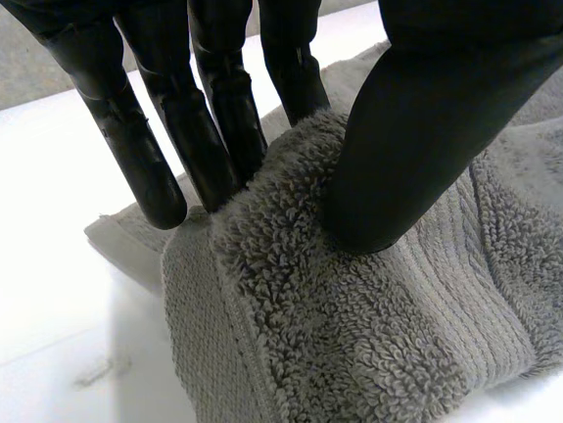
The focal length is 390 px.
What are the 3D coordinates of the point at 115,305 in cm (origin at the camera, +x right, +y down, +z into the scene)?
(-9.1, 5.1, 20.7)

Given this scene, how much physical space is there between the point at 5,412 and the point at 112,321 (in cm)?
5.7

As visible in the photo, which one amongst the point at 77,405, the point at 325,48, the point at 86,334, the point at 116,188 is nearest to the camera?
the point at 77,405

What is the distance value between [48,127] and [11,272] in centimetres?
28.7

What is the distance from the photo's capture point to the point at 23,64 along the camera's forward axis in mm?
573

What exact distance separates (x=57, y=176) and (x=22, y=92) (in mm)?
347

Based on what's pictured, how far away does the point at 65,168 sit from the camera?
0.36m

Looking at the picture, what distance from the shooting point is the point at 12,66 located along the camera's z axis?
0.57 m

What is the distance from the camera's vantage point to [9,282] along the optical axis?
23.8 centimetres

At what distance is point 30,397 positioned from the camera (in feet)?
0.57

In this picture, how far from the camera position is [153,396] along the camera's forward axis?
0.17m

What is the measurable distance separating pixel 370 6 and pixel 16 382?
2.449ft

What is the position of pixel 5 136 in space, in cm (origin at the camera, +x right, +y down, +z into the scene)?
(-34.3, -9.3, 47.3)

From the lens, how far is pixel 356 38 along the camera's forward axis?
1.802 feet

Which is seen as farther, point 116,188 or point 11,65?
point 11,65

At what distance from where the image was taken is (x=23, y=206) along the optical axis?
31.3 centimetres

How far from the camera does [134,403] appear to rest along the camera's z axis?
163 mm

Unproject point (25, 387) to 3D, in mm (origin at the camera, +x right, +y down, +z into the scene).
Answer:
(-121, 83, 176)

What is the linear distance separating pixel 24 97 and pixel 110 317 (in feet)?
1.80

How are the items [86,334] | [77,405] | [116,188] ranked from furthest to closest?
[116,188]
[86,334]
[77,405]

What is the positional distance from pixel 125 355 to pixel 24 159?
314mm

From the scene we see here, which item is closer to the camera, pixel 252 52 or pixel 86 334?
pixel 86 334

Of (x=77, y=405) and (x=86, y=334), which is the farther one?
(x=86, y=334)
